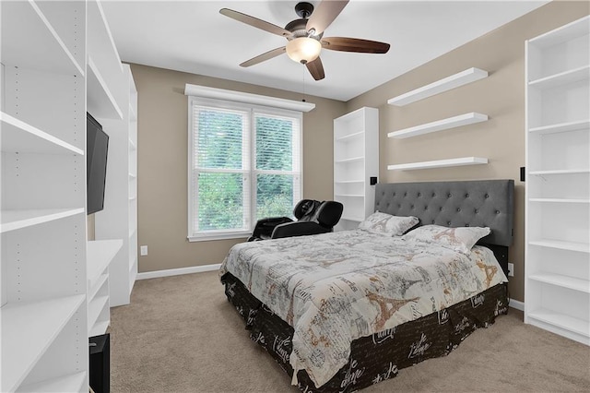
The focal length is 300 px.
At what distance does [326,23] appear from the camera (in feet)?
7.12

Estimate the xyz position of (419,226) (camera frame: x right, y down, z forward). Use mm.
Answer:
(1430, 343, 3463)

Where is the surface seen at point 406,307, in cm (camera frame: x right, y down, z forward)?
(68, 68, 184)

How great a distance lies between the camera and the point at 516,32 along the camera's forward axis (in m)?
2.82

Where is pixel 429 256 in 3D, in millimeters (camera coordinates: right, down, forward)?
(1022, 453, 2305)

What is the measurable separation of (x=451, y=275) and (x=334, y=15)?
6.57 feet

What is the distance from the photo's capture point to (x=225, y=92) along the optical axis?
157 inches

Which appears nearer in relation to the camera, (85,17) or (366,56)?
(85,17)

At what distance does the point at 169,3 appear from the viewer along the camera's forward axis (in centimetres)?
252

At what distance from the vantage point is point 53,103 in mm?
1211

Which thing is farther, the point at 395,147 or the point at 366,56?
the point at 395,147

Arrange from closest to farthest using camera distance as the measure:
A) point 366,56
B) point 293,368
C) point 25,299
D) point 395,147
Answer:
1. point 25,299
2. point 293,368
3. point 366,56
4. point 395,147

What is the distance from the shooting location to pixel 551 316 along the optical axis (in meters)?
2.38

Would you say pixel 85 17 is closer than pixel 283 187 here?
Yes

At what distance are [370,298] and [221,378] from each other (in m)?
0.99

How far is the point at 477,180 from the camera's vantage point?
308cm

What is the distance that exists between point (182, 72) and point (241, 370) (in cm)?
363

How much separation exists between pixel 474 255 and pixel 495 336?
61 centimetres

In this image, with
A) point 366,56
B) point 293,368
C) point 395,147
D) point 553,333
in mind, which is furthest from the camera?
point 395,147

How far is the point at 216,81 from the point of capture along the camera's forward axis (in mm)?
4188

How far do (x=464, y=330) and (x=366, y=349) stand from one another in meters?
1.04

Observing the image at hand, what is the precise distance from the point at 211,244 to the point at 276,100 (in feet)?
7.32

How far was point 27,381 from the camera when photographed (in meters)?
1.16
